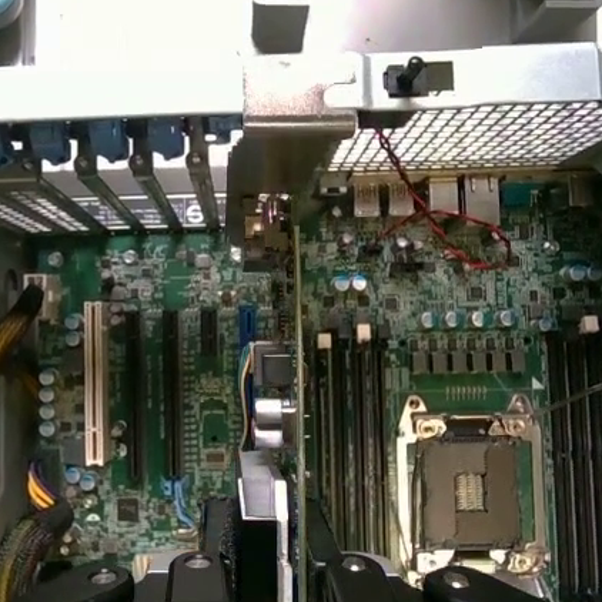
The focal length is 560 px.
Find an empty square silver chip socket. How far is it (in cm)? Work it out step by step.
Location: (470, 487)
Endpoints: (397, 489), (542, 482)
Apparent size = √((542 − 397)² + (489 − 482)²) = 145 px
Real size ≈ 7.6 cm
Distance = focal length × real size ÷ apparent size = 560 × 7.6 ÷ 145 = 29.4 cm
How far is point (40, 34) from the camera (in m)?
0.34
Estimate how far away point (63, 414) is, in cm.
30.7
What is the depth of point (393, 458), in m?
0.30
